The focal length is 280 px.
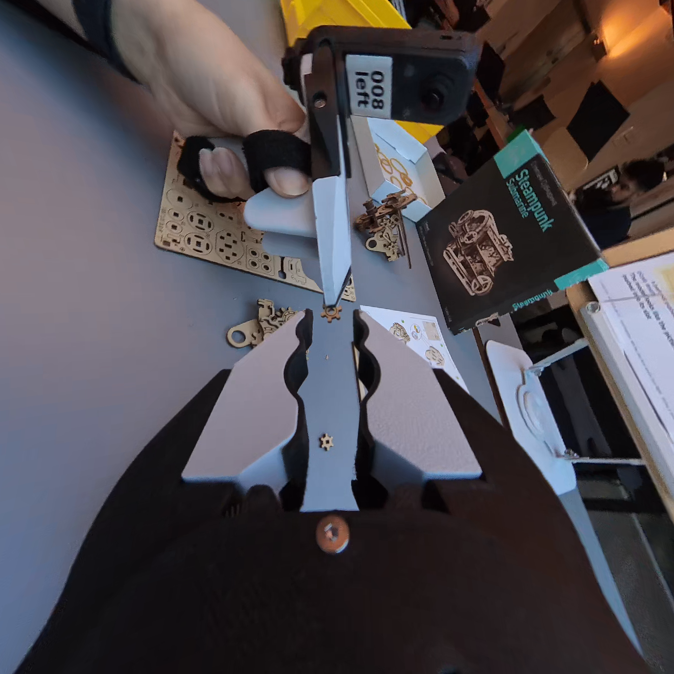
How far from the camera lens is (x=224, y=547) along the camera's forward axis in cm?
4.9

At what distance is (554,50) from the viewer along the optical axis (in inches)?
176.81

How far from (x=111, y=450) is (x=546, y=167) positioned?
1.506ft

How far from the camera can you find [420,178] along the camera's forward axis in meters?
0.54

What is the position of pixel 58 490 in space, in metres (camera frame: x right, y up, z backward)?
(-0.126, -0.069, -0.128)

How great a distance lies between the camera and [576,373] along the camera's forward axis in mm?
1127

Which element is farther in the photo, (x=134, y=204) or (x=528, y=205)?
(x=528, y=205)

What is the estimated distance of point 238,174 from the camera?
181 millimetres

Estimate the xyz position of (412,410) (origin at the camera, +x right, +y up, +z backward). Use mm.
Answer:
(21, -21, -79)

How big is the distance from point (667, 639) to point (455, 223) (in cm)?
379.5

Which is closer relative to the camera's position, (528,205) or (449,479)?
(449,479)

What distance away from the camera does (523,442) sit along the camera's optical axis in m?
0.39

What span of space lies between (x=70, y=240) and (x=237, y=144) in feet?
0.38

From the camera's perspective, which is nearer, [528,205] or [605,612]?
[605,612]

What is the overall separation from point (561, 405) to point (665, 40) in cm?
604.1

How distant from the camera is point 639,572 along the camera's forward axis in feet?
7.53

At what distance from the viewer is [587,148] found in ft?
5.14

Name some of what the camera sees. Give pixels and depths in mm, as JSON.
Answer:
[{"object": "small gear", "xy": [331, 313], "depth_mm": 162}, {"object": "box", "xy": [510, 233], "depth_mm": 338}, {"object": "laser-cut sheet", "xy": [204, 233], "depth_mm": 219}]
